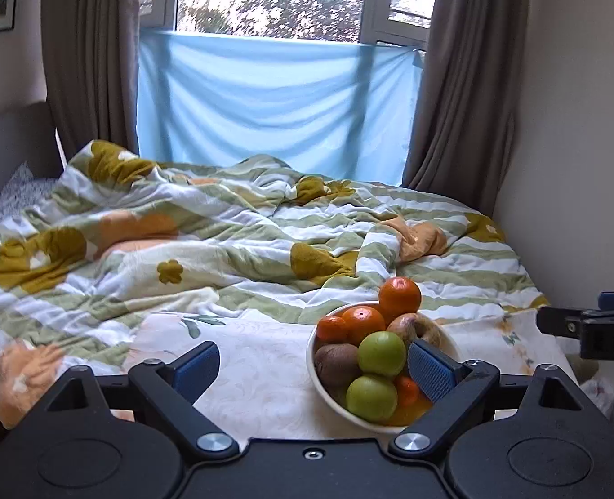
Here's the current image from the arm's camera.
Q1. Tell me how far into the scene the rumpled striped quilt at (224,248) sits, measured from the camera.
A: 174.4 centimeters
B: 374.2 centimeters
C: 81.3 centimeters
D: 802.8 centimeters
A1. C: 81.3 centimeters

Q2. At what distance from the camera does the spot at (64,257) appear?
A: 164.0 centimeters
B: 16.7 centimeters
C: 35.8 centimeters
D: 76.7 centimeters
A2. D: 76.7 centimeters

Q3. Between the kiwi at (337,364) and the spot at (148,256), what's closest to the camera?
A: the spot at (148,256)
B: the kiwi at (337,364)
A3. B: the kiwi at (337,364)

Q4. Estimate the true distance between the table at (260,361) and the bare wall at (583,158).
A: 76.9 centimeters
B: 112.7 centimeters
A4. B: 112.7 centimeters

Q5. The kiwi at (337,364) to the large orange at (399,295), how far?
A: 81.9 centimeters
B: 12.4 centimeters
C: 43.7 centimeters
D: 23.3 centimeters
A5. B: 12.4 centimeters

Q6. Can you tell if the bare wall at (583,158) is closer to the camera than the spot at (138,427)?
A: Yes
B: No
A6. B: No

Q7. Depth of the large orange at (399,295) from the viewer?
A: 40.9 centimeters
B: 60.9 centimeters
C: 134.6 centimeters
D: 90.5 centimeters
A7. A: 40.9 centimeters

